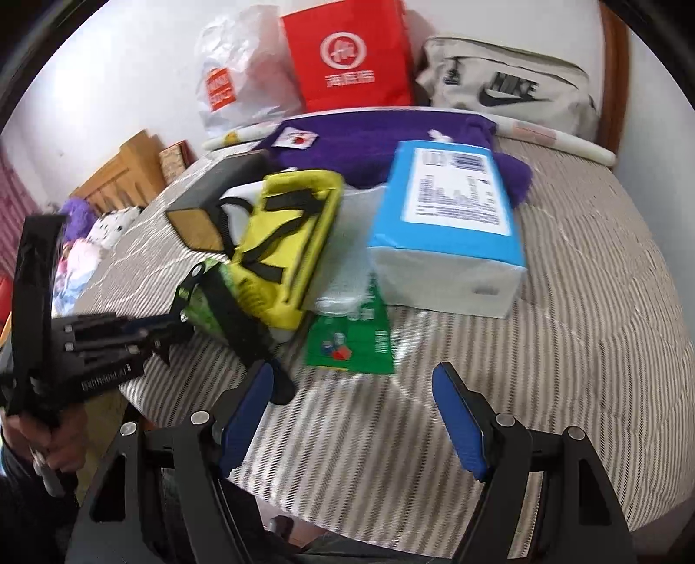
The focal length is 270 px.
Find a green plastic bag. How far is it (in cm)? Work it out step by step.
Location: (352, 343)
Edges: (309, 325), (389, 325)
Apparent span = 389 - 309 = 80 px
Physical span ≈ 5.3 cm
Distance from the camera = focal length * physical span / apparent span = 270 * 5.3 / 80 = 17.9 cm
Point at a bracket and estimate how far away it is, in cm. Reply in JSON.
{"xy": [289, 238], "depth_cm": 15.9}
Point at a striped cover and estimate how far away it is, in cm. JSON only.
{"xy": [565, 304], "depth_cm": 16.0}
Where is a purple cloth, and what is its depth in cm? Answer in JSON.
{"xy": [369, 143], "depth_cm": 35.3}
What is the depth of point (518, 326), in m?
0.160
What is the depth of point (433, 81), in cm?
36.8
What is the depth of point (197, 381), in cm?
17.3
